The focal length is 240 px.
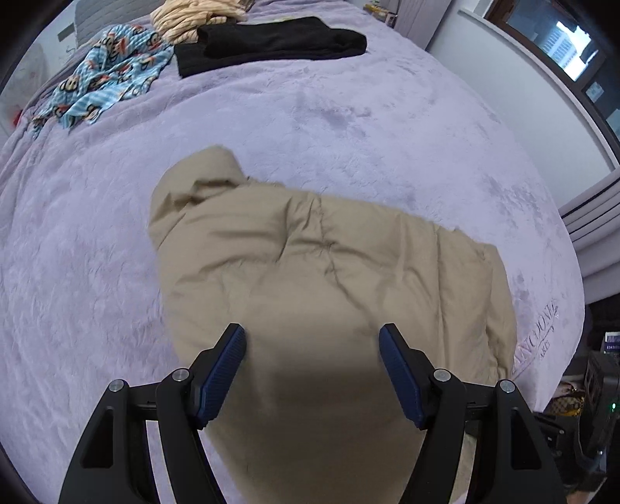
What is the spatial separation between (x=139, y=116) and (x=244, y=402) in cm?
46.2

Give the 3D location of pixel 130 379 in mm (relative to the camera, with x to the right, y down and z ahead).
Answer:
(-193, 121, 179)

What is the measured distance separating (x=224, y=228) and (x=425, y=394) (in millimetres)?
137

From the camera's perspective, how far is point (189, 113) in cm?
29.9

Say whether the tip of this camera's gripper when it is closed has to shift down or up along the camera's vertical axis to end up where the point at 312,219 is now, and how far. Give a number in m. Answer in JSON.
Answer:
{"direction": "up", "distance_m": 0.064}

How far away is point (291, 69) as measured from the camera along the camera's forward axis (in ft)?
1.19

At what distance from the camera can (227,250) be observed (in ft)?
0.45

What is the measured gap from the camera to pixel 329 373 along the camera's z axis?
0.12 meters

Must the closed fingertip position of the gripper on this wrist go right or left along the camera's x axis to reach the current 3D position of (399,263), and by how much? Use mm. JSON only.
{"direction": "right", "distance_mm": 55}

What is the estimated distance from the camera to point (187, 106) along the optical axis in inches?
11.93

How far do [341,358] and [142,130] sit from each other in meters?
0.43

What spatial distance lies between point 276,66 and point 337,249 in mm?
460

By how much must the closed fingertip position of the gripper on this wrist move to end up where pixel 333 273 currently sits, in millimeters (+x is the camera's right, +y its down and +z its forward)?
(12, -30, 7)

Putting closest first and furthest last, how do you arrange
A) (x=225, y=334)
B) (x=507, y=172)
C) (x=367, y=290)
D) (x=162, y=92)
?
1. (x=225, y=334)
2. (x=367, y=290)
3. (x=162, y=92)
4. (x=507, y=172)

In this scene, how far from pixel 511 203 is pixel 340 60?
486mm

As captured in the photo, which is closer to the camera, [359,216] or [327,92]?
[359,216]

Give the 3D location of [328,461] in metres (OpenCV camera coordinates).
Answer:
(0.009, 0.118, 0.108)

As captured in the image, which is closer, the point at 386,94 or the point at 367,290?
the point at 367,290

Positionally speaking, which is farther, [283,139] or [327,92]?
[327,92]

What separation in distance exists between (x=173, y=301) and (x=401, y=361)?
13.2 cm

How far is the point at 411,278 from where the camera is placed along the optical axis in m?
0.14

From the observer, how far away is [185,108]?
0.989 ft

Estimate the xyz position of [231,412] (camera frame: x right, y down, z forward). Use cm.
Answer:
(-4.5, 8.2, 11.1)

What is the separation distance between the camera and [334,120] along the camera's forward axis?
32.5 centimetres

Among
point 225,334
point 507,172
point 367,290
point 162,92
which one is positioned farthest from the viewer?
point 507,172

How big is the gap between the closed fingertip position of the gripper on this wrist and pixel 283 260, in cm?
4.3

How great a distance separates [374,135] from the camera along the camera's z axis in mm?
323
